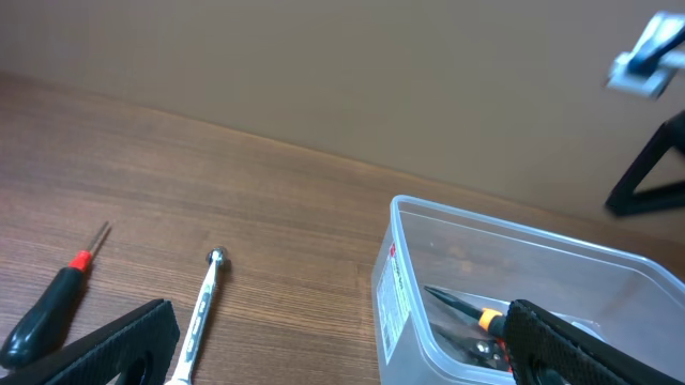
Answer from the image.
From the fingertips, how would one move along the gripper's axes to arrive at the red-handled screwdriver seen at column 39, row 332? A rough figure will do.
Left: 19 centimetres, down: 10 centimetres, forward: 9 centimetres
